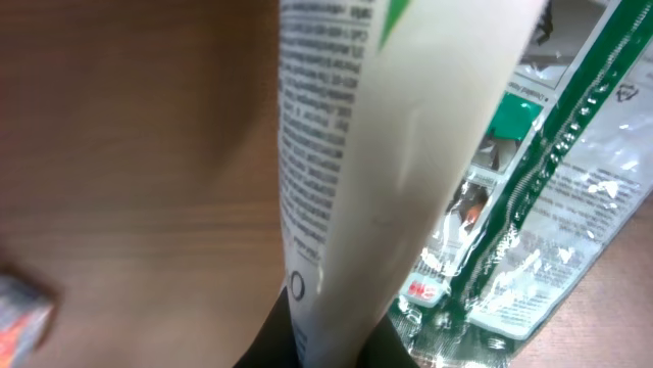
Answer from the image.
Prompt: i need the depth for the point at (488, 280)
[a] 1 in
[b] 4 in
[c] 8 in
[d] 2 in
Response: [c] 8 in

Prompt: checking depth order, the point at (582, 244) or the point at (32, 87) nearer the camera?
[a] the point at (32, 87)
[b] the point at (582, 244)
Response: [b] the point at (582, 244)

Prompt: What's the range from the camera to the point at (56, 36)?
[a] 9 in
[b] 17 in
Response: [a] 9 in

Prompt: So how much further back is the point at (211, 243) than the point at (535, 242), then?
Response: 2 in

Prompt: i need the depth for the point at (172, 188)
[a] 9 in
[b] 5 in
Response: [a] 9 in

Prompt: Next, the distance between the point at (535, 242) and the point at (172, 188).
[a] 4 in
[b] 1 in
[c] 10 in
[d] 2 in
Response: [c] 10 in

